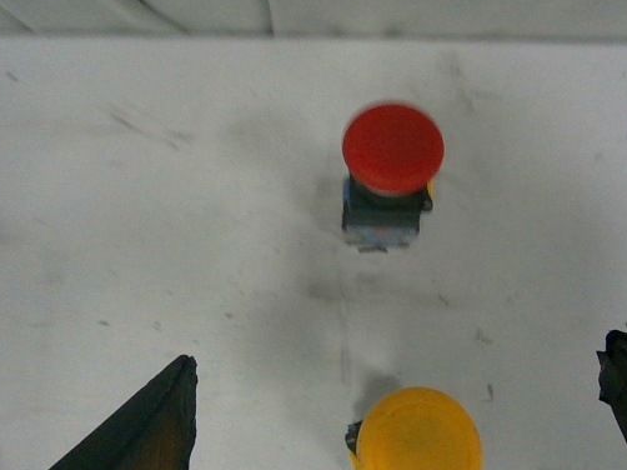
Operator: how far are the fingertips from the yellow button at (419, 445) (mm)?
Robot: about 63 mm
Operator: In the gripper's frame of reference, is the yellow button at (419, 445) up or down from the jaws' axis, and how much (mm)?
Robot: down by 57 mm
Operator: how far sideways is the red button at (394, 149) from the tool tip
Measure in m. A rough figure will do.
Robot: right by 0.01 m
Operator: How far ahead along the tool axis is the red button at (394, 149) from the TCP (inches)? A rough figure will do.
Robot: about 4 in
